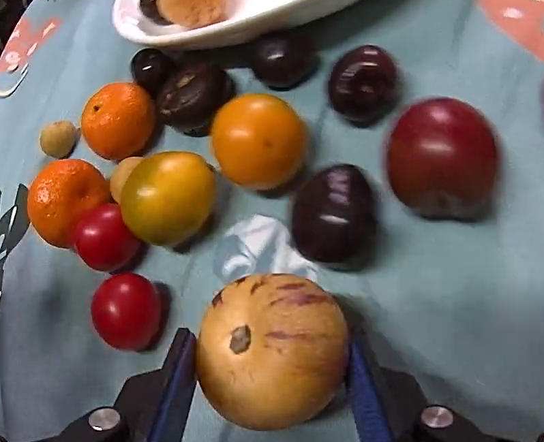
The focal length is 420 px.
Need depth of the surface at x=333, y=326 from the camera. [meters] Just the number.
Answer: 0.104
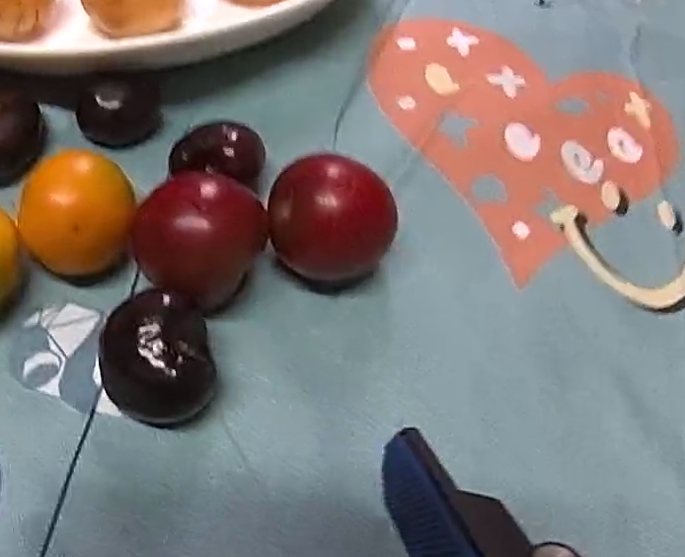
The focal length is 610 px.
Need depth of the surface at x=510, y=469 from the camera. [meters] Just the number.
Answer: 0.174
